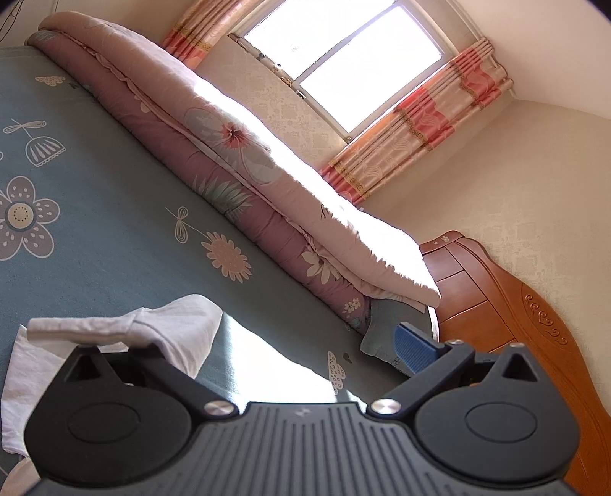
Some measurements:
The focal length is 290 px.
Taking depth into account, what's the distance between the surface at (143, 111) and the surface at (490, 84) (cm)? approximately 250.7cm
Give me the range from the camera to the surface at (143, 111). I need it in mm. approximately 605mm
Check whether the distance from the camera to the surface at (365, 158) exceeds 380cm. no
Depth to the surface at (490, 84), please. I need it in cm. approximately 167.1cm
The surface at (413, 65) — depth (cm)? approximately 183.9cm
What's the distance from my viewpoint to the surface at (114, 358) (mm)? approximately 80mm
